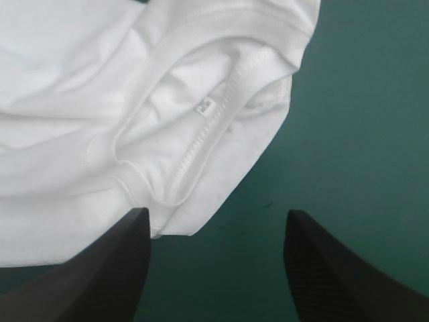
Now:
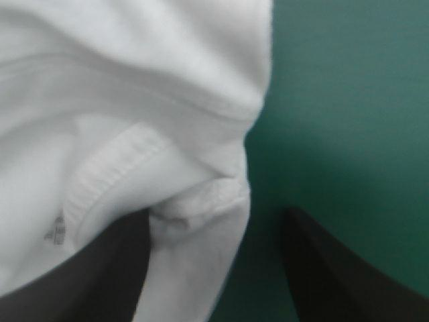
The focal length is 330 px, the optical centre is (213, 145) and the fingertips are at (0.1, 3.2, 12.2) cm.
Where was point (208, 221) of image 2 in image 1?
[274, 106]
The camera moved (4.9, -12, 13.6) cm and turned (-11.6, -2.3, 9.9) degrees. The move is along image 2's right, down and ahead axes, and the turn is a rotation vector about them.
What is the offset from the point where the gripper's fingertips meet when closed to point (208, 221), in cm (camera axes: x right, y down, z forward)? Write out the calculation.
Match in image 1: (274, 106)
Lens distortion: small
Without the rotation = (274, 106) rotated by (11.6, 2.3, -9.9) degrees = (277, 23)
Shift in y = 23 − 221 = -198 px
Pixels from centre = 23 − 145 = -122 px
Depth = (focal length × move down − pixels from centre × move ahead) ÷ shift = (330 × (-12) − (-122) × 13.6) ÷ (-198) = (-3960 − (-1659.2)) ÷ (-198) = -2300.8 ÷ (-198) = 11.6 cm
Right of the camera = (x − centre x) × depth ÷ focal length = (208 − 213) × 11.6 ÷ 330 = -0.2 cm
Down from the camera = (y − centre y) × depth ÷ focal length = (221 − 145) × 11.6 ÷ 330 = 2.7 cm
Offset = (right, down, depth) − fingertips = (-0.2, 2.7, 11.6) − (0.1, 3.2, 12.2) = (-0.3, -0.5, -0.6) cm
Between the fingers? yes
